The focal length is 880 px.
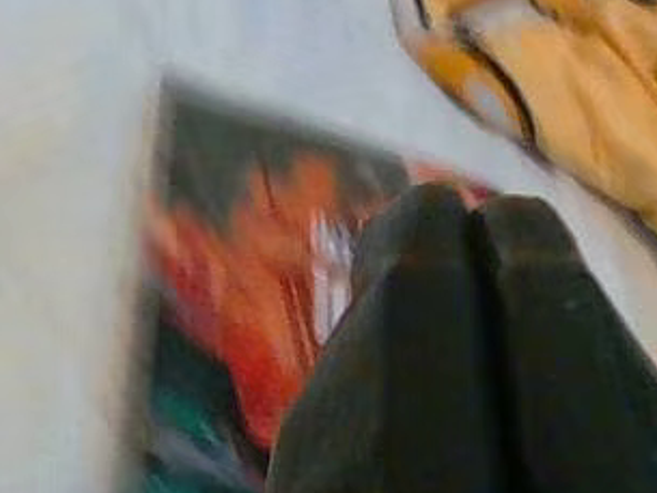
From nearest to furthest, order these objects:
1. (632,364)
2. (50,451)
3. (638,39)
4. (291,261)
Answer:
(632,364)
(50,451)
(291,261)
(638,39)

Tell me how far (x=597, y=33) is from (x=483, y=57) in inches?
3.12

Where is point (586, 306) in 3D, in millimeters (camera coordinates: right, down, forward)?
(21, 5, 71)

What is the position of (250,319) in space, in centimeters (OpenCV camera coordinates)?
(-2.2, 2.0, 25.4)

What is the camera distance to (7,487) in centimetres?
20.7

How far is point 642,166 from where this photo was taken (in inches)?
15.94

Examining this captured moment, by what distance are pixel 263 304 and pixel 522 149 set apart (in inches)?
7.28

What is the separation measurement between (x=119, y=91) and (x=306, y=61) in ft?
0.289

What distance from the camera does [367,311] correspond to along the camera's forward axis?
0.253 ft

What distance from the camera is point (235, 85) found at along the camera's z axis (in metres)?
0.306

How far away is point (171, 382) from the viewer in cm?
23.6

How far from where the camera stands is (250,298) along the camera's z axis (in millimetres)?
258

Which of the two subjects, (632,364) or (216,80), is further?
(216,80)

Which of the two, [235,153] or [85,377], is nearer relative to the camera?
[85,377]

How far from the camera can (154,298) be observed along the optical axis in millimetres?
245

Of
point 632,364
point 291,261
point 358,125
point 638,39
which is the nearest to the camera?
point 632,364

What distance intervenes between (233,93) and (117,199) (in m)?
0.067

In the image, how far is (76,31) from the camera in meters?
0.281

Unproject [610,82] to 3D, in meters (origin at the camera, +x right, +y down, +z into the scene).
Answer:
(0.139, -0.080, 0.419)

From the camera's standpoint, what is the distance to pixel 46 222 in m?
0.242

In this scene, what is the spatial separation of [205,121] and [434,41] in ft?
0.492

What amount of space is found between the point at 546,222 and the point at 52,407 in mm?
166
